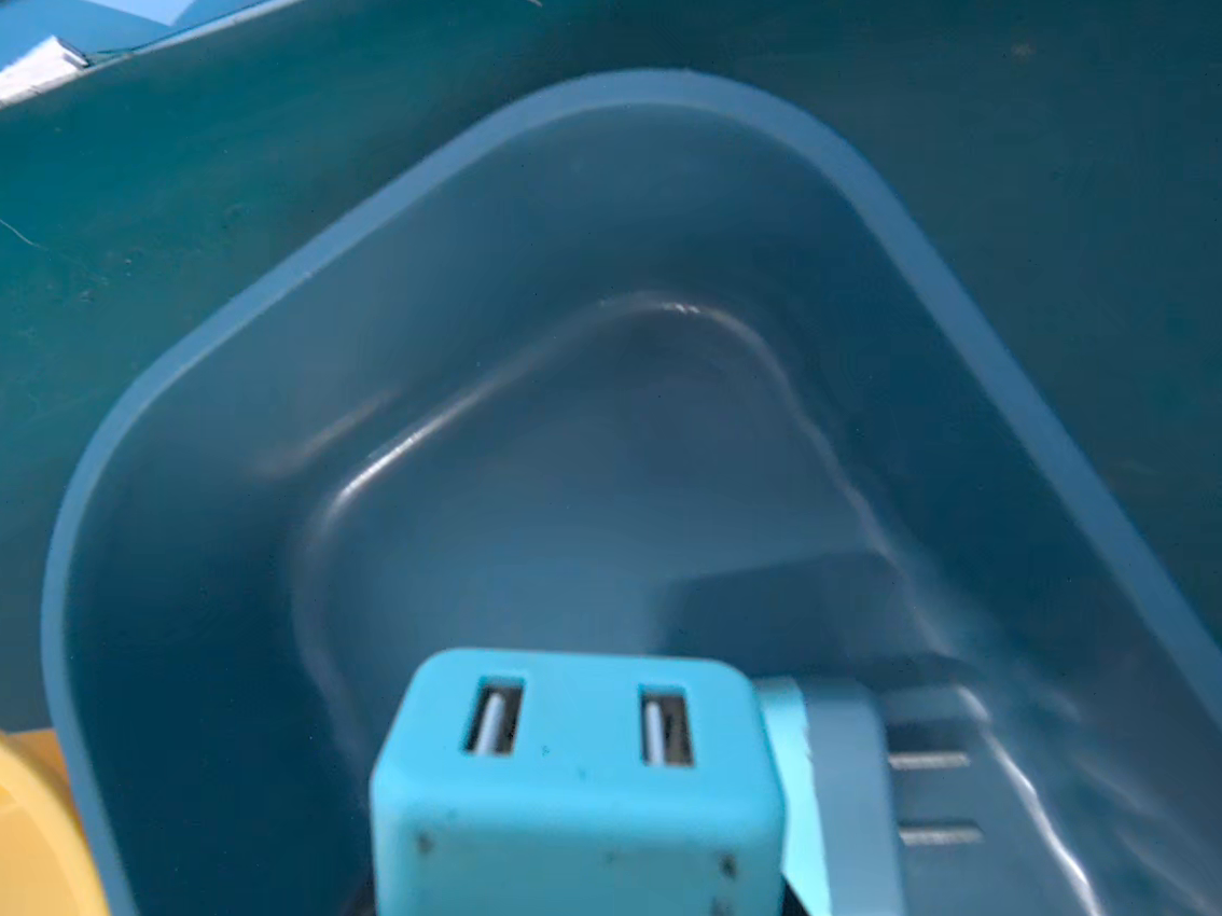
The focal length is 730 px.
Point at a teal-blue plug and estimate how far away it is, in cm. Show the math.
Position in the image: (578, 788)
Opposite edges: (376, 895), (780, 912)
Apparent size = sqrt((780 - 376)^2 + (912 - 895)^2) = 404 px
Real size ≈ 3.8 cm
Depth = focal length * real size / apparent size = 730 * 3.8 / 404 = 6.9 cm
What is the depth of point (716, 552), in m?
0.166
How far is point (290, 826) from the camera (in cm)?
15.8
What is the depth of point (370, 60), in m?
0.212
